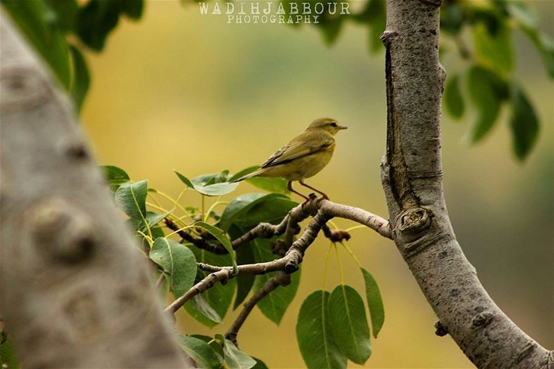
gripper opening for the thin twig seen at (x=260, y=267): 0.9 cm
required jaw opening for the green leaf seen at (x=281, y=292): 4.7 cm
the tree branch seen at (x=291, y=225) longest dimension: 19.1 cm
